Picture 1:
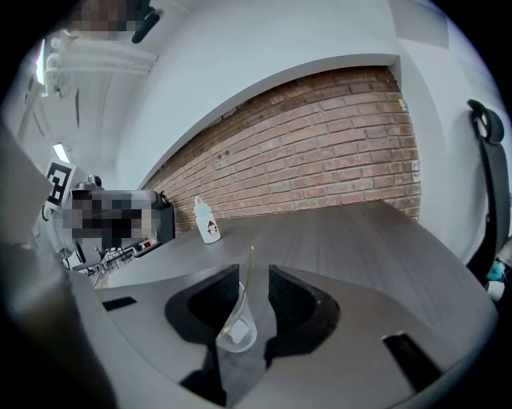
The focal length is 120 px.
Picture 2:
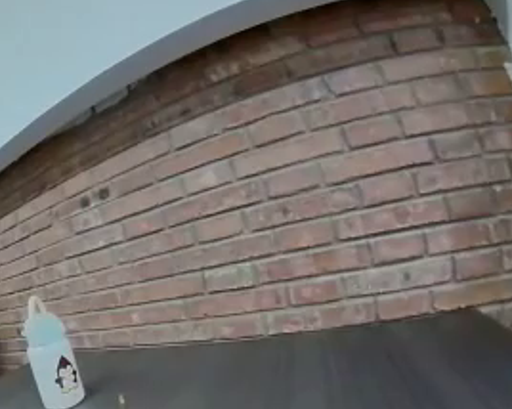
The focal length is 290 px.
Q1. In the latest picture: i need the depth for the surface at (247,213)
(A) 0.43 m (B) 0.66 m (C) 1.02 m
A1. (B)

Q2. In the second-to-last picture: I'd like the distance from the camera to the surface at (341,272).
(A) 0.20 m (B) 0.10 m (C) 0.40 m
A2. (A)

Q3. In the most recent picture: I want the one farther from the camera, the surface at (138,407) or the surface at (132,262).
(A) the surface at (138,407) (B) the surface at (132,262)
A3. (B)

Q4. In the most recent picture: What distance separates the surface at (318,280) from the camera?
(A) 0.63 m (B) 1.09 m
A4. (A)

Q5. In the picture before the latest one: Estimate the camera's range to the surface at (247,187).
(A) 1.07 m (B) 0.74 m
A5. (B)

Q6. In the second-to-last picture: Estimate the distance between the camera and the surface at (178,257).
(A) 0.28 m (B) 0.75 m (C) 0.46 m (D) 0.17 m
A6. (C)

